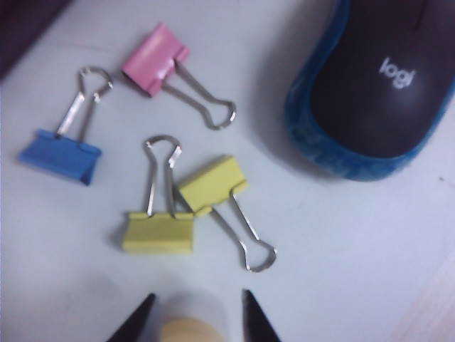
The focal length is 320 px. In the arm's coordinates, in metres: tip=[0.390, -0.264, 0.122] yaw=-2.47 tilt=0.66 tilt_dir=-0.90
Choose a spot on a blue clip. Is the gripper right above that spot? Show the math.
Blue clip: at (61, 156)
Going straight down, the gripper lands at: (210, 278)
Gap right in the image ≈ -0.059 m
Gap up in the image ≈ 0.047 m
Image right, in the arm's axes = (cos(yaw), sin(yaw)) = (cos(-2.47), sin(-2.47)) = (-0.783, -0.622)
Image up, in the arm's axes = (-sin(yaw), cos(yaw)) = (0.622, -0.783)
Move = gap right * image right + gap up * image up = -0.059 * (-0.783, -0.622) + 0.047 * (0.622, -0.783) = (0.075, 0.000) m
Goal = tip + move = (0.390, -0.264) + (0.075, 0.000) = (0.465, -0.264) m
Distance to move = sqrt(0.075^2 + 0.000^2) = 0.075 m
Lined up (within 0.02 m)? 0.075 >= 0.02, so no
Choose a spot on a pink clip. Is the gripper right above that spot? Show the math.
Pink clip: at (154, 58)
Going straight down, the gripper lands at: (210, 278)
Gap right in the image ≈ -0.025 m
Gap up in the image ≈ 0.089 m
Image right, in the arm's axes = (cos(yaw), sin(yaw)) = (cos(-2.47), sin(-2.47)) = (-0.783, -0.622)
Image up, in the arm's axes = (-sin(yaw), cos(yaw)) = (0.622, -0.783)
Move = gap right * image right + gap up * image up = -0.025 * (-0.783, -0.622) + 0.089 * (0.622, -0.783) = (0.075, -0.054) m
Goal = tip + move = (0.390, -0.264) + (0.075, -0.054) = (0.465, -0.318) m
Distance to move = sqrt(0.075^2 + (-0.054)^2) = 0.092 m
Lined up (within 0.02 m)? 0.092 >= 0.02, so no
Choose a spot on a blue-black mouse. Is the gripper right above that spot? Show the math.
Blue-black mouse: at (377, 85)
Going straight down, the gripper lands at: (210, 278)
Gap right in the image ≈ 0.055 m
Gap up in the image ≈ 0.070 m
Image right, in the arm's axes = (cos(yaw), sin(yaw)) = (cos(-2.47), sin(-2.47)) = (-0.783, -0.622)
Image up, in the arm's axes = (-sin(yaw), cos(yaw)) = (0.622, -0.783)
Move = gap right * image right + gap up * image up = 0.055 * (-0.783, -0.622) + 0.070 * (0.622, -0.783) = (0.000, -0.089) m
Goal = tip + move = (0.390, -0.264) + (0.000, -0.089) = (0.390, -0.353) m
Distance to move = sqrt(0.000^2 + (-0.089)^2) = 0.089 m
Lined up (within 0.02 m)? 0.089 >= 0.02, so no
